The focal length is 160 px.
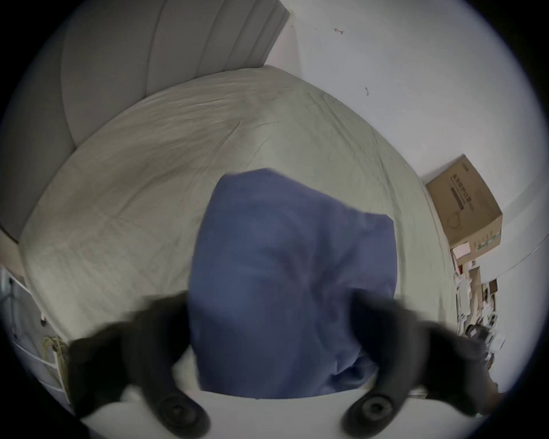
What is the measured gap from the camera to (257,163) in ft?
0.655

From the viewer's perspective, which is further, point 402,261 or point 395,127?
point 395,127

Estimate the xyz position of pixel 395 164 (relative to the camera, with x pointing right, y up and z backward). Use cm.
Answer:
(53.7, 25.0, -56.9)

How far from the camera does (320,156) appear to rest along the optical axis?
269mm

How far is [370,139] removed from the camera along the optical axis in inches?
21.36

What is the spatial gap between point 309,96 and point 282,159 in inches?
18.42

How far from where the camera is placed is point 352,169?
0.998 ft

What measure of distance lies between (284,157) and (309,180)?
0.163 feet

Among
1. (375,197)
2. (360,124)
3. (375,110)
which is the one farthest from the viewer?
(375,110)

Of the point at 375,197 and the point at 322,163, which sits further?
the point at 375,197

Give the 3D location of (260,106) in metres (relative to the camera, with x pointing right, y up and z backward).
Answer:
(-0.029, 0.235, -0.282)

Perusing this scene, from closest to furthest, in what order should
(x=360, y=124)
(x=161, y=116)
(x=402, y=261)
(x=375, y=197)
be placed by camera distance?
(x=161, y=116) < (x=402, y=261) < (x=375, y=197) < (x=360, y=124)

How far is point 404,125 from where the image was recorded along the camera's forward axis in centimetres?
70.9

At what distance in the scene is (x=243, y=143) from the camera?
20.8 cm

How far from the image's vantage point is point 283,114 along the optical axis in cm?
29.8

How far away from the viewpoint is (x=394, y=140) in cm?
81.8

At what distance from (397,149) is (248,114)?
3.722 feet

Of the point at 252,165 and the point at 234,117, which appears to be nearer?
the point at 252,165

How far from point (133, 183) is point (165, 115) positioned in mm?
129

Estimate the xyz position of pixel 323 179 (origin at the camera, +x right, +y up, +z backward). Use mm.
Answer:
(75, 63, -238)

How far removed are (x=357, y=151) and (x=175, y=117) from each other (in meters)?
0.420

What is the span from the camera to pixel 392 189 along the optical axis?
14.76 inches

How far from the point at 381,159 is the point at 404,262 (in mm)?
396
